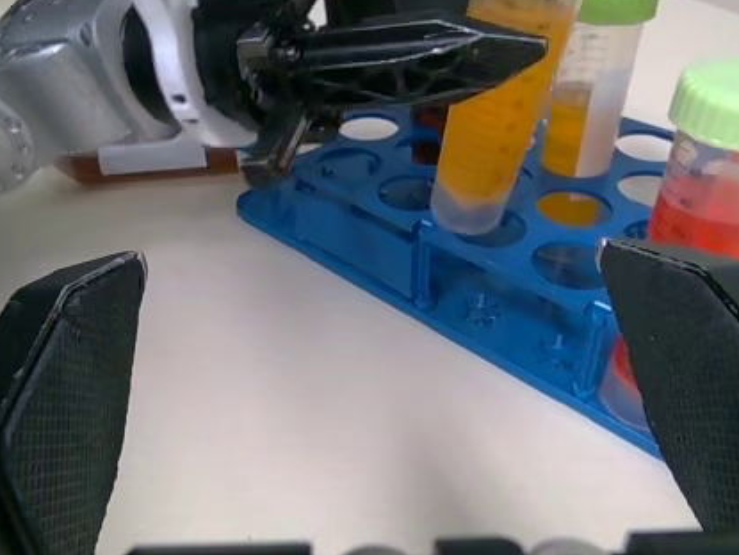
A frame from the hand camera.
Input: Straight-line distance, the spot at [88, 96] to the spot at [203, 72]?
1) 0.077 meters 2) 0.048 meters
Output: 2
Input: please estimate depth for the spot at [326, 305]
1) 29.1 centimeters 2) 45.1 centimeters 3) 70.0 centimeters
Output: 1
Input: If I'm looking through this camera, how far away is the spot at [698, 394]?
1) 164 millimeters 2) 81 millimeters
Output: 2
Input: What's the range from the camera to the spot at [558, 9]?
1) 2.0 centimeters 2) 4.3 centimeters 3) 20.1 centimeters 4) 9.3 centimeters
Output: 3
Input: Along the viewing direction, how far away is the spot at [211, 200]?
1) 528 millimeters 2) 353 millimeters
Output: 2
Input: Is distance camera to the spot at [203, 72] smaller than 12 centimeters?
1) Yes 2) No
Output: 2
